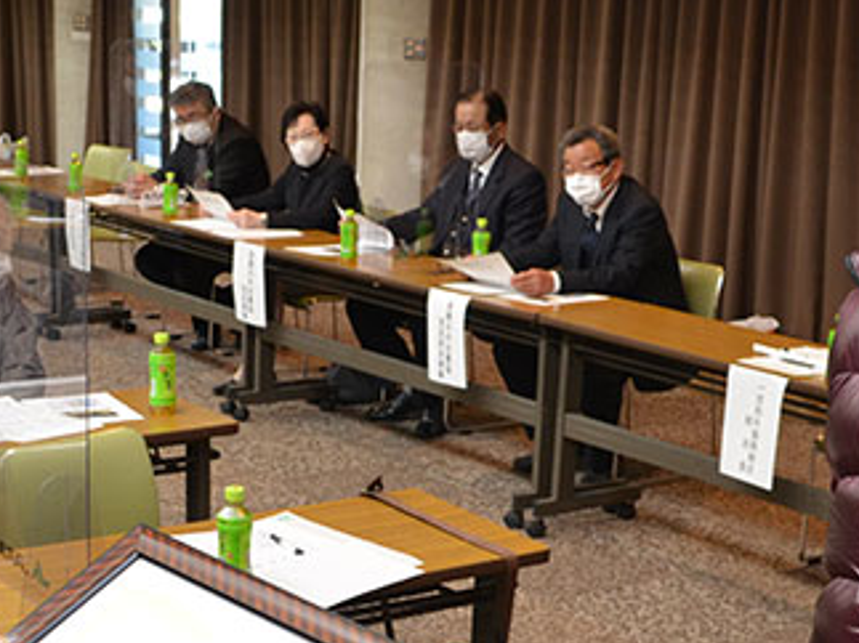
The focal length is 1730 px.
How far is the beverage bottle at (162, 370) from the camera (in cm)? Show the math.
Opposite edges: (162, 330), (162, 410)
Real span: about 21.2 cm
Apparent span = 410 - 330 = 80 px
Depth = focal length * real span / apparent span = 1730 * 21.2 / 80 = 458.4 cm
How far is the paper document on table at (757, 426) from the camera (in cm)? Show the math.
Opposite edges: (757, 369), (742, 483)
Real span: about 34.0 cm
Apparent span = sqrt((757 - 742)^2 + (483 - 369)^2) = 115 px
Depth = focal length * real span / apparent span = 1730 * 34.0 / 115 = 511.5 cm
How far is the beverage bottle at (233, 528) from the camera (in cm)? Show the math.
Opposite edges: (236, 484), (236, 569)
Real span: about 15.9 cm
Apparent span = 569 - 484 = 85 px
Depth = focal length * real span / apparent span = 1730 * 15.9 / 85 = 323.6 cm
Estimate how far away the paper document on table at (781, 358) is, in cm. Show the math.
Opposite edges: (743, 361), (828, 363)
Real span: about 25.9 cm
Apparent span = sqrt((828 - 743)^2 + (363 - 361)^2) = 85 px
Depth = focal length * real span / apparent span = 1730 * 25.9 / 85 = 527.1 cm
